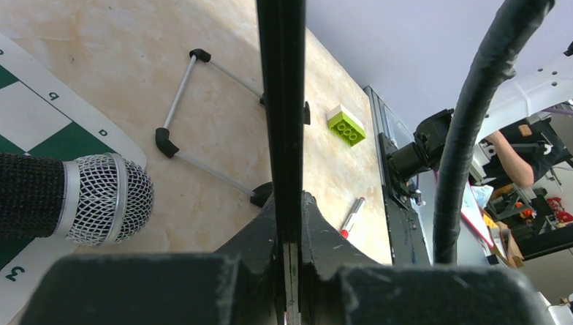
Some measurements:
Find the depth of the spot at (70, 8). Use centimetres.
Approximately 26 centimetres.
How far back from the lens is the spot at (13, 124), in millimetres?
Around 184 millimetres.
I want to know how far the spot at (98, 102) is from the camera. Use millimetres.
The camera is 233 millimetres from the spot at (98, 102).
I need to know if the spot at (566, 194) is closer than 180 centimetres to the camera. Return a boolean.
False
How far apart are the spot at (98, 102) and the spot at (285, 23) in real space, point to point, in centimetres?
23 centimetres or so.
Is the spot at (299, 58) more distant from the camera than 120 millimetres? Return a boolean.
False
